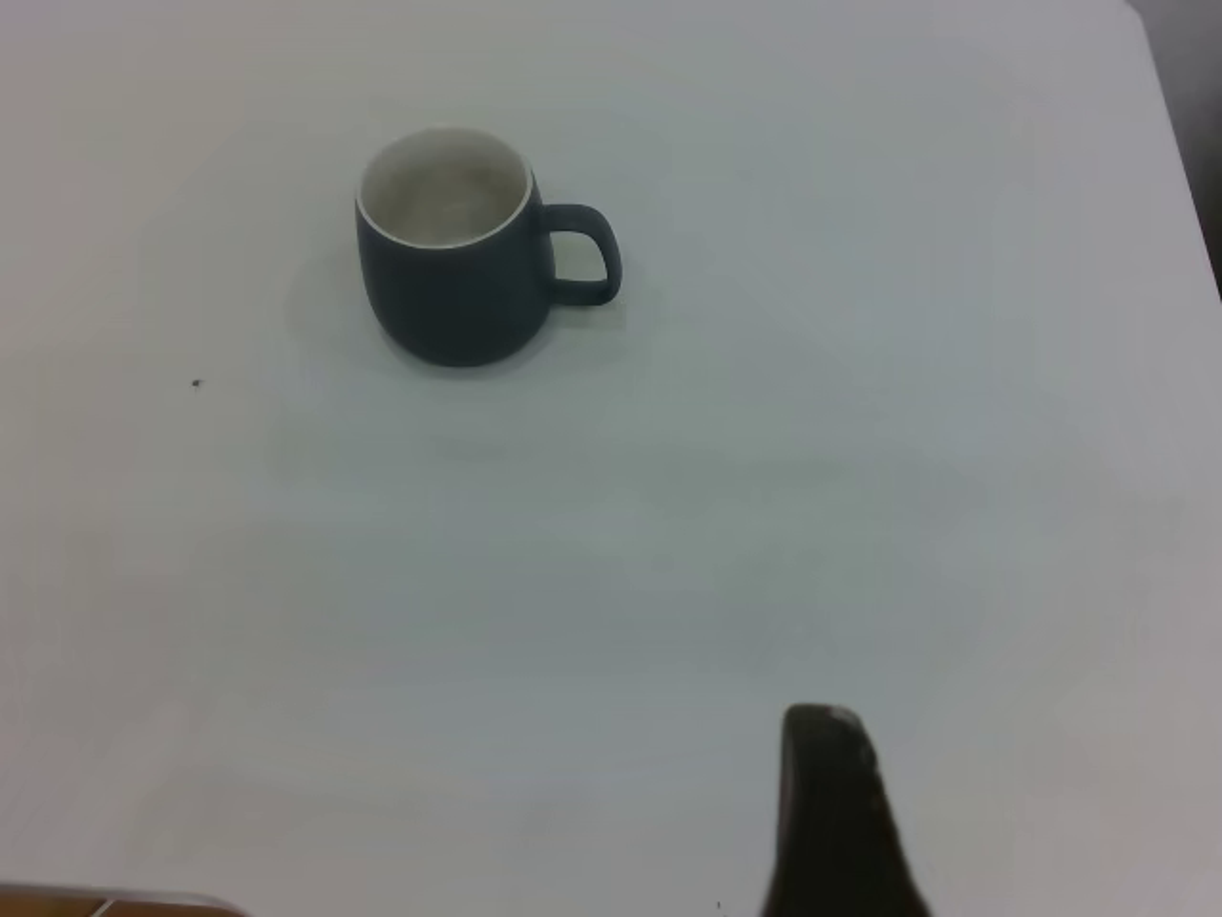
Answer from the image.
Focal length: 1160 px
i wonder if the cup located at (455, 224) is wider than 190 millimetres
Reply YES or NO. NO
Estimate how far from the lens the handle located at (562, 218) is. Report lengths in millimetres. 551 millimetres
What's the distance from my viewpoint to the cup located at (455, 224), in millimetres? 569 millimetres
